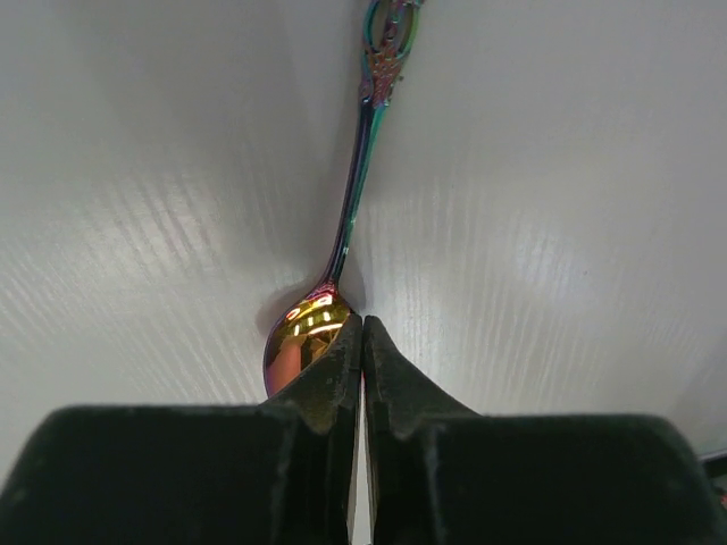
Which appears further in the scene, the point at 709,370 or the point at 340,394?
the point at 709,370

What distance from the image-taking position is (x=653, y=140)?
13.2 centimetres

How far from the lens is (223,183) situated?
0.371 ft

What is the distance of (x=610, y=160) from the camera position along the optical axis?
0.439 feet

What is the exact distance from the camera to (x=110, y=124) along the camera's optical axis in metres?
0.099

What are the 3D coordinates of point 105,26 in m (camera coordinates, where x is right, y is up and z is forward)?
(-0.052, 0.049, 0.087)

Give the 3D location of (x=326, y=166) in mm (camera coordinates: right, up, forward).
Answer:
(-11, 28, 116)

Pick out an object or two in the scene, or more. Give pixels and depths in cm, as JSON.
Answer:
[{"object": "iridescent spoon", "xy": [301, 336], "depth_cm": 13.8}]

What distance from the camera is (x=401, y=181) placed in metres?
0.123

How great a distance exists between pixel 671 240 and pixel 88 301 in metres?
0.198

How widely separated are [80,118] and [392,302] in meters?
0.101

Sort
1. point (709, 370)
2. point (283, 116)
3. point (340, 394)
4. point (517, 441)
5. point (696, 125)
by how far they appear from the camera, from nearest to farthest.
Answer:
point (517, 441), point (340, 394), point (283, 116), point (696, 125), point (709, 370)

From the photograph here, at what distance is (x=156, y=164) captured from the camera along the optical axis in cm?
10.6

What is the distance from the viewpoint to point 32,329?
0.129 meters

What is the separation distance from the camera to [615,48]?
0.366 feet

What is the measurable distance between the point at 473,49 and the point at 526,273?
0.266 feet

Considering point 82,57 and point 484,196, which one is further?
point 484,196

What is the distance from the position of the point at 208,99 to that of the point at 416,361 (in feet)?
0.395
